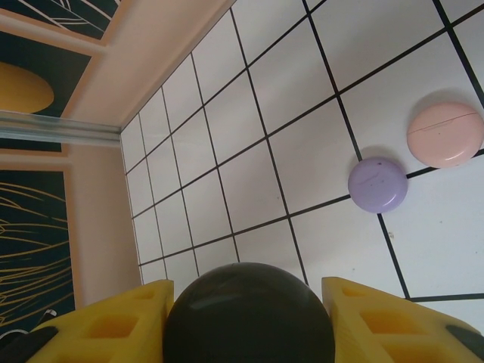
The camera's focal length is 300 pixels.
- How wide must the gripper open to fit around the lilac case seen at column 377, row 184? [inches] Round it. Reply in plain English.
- The width of the lilac case seen at column 377, row 184 is 2 in.
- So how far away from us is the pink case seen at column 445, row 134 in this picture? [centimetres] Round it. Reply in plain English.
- The pink case seen at column 445, row 134 appears at a camera distance of 22 cm.
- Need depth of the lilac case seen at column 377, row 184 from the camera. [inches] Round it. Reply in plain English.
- The camera sees the lilac case seen at column 377, row 184 at a depth of 10 in.
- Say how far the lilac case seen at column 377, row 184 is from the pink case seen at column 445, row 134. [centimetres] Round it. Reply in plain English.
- The distance separating the lilac case seen at column 377, row 184 and the pink case seen at column 445, row 134 is roughly 6 cm.
